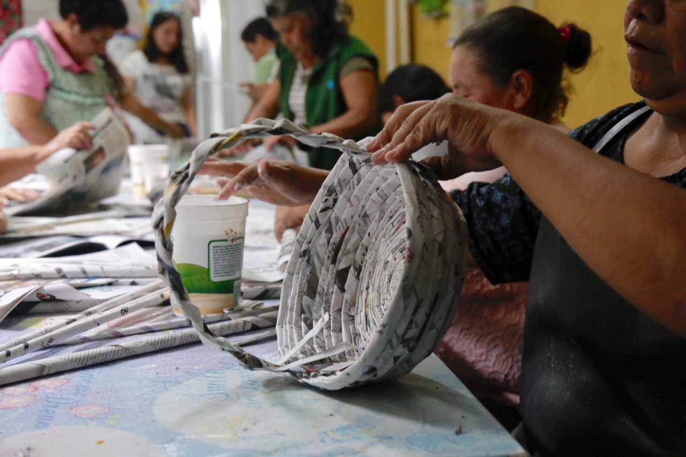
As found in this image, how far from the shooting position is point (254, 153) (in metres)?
2.21

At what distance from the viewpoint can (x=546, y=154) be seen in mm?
534

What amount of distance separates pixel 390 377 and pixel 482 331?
61 cm

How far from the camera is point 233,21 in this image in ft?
13.6

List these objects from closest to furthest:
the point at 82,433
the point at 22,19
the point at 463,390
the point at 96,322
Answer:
the point at 82,433
the point at 463,390
the point at 96,322
the point at 22,19

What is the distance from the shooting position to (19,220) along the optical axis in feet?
4.84

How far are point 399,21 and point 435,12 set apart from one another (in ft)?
2.56

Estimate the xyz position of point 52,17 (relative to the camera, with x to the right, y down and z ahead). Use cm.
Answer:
(-118, -86, 240)

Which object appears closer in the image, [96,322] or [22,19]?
[96,322]

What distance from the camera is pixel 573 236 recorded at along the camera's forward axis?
1.70 feet

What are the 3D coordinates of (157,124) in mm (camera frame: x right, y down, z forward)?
(-1032, -581, 3281)

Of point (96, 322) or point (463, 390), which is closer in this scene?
point (463, 390)

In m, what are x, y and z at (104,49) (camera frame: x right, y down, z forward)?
(-0.93, -0.70, 2.29)

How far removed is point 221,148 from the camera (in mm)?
556

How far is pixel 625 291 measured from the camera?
1.65 feet

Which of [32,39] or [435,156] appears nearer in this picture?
[435,156]

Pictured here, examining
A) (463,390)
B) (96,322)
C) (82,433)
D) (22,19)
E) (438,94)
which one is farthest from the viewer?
(22,19)

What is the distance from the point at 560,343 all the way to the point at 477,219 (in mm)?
263

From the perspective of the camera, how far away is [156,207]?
0.56 meters

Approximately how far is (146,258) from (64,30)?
1.43 metres

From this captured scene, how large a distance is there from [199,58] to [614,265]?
13.0 feet

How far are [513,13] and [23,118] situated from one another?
64.1 inches

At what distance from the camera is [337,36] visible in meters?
2.37
